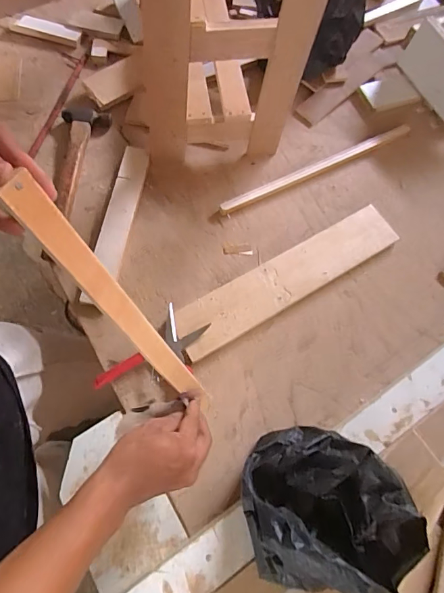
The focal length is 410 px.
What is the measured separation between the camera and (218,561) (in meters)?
0.52

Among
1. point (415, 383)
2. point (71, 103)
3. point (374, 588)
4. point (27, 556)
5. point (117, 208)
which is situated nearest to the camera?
point (27, 556)

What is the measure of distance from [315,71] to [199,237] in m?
0.45

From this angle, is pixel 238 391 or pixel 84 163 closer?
pixel 238 391

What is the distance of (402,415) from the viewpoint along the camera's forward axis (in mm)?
597

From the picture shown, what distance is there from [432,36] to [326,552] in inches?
35.00

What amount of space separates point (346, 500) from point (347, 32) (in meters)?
0.79

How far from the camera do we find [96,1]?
84.3 centimetres

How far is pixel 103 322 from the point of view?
62.4 centimetres

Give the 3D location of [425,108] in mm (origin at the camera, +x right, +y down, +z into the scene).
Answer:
(424, -396, 832)

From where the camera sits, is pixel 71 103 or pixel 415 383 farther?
pixel 71 103

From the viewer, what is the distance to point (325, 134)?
804 millimetres

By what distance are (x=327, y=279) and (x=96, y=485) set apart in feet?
1.46

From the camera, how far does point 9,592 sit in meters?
0.37

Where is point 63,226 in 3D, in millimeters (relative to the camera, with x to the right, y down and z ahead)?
(-126, -57, 315)

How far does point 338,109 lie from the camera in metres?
0.82

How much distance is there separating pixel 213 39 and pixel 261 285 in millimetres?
365

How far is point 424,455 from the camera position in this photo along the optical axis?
1.913 ft

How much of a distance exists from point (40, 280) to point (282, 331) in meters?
1.03

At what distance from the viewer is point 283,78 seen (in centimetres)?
59.6

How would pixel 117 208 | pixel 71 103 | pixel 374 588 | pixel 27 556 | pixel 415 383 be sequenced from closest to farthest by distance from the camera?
1. pixel 27 556
2. pixel 374 588
3. pixel 415 383
4. pixel 117 208
5. pixel 71 103

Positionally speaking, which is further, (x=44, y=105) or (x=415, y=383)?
(x=44, y=105)

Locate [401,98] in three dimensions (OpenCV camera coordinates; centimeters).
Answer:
(37.6, -42.0, 83.5)
